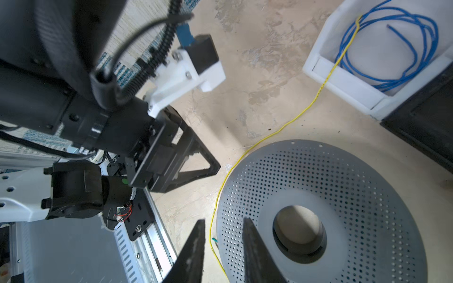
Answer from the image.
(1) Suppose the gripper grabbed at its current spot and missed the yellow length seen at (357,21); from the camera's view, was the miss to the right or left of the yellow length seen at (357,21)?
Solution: Left.
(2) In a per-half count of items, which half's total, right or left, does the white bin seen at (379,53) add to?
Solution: Right.
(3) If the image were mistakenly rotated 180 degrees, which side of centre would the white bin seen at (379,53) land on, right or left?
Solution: Left.
